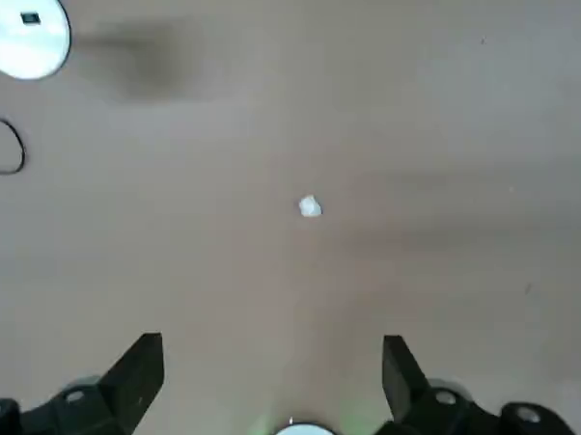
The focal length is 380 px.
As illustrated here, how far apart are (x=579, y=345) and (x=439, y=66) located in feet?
1.72

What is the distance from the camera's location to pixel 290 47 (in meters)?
0.54

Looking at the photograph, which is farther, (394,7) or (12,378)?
(12,378)

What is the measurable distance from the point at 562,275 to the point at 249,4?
64.4 cm

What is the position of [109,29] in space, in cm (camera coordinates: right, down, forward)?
(-26.6, -27.7, 55.1)

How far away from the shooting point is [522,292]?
60.8 cm

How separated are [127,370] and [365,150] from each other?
1.663 ft

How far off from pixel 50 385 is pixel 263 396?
401 mm

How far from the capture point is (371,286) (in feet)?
2.03

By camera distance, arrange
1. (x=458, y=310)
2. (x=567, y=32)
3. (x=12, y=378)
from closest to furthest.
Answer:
1. (x=567, y=32)
2. (x=458, y=310)
3. (x=12, y=378)

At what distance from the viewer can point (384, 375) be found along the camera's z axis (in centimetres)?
13.4

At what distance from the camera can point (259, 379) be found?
670 mm

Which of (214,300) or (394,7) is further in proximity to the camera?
(214,300)

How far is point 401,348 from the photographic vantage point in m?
0.12

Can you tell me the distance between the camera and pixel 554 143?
553mm

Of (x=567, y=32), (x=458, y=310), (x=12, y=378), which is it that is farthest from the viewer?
(x=12, y=378)

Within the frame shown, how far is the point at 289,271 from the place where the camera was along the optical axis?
621mm

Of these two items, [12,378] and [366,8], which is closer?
[366,8]

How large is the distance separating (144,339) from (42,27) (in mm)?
602

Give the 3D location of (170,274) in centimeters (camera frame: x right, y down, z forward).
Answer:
(-20.3, 9.6, 63.4)

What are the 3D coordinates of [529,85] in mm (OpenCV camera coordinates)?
(348, -192, 536)

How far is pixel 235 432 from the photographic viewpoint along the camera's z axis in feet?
2.30

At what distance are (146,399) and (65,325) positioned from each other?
66.2 centimetres
